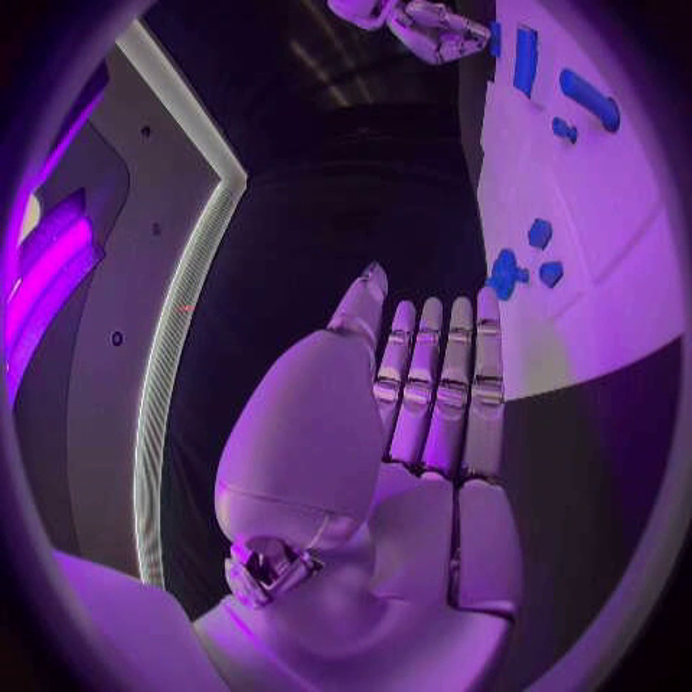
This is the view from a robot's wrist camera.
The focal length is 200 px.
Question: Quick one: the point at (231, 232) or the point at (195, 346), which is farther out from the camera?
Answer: The point at (231, 232)

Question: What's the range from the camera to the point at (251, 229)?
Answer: 107.6 centimetres

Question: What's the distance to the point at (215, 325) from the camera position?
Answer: 94.3 centimetres

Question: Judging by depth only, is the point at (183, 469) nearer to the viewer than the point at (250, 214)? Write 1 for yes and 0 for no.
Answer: 1

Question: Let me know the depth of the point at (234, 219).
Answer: 126.5 centimetres

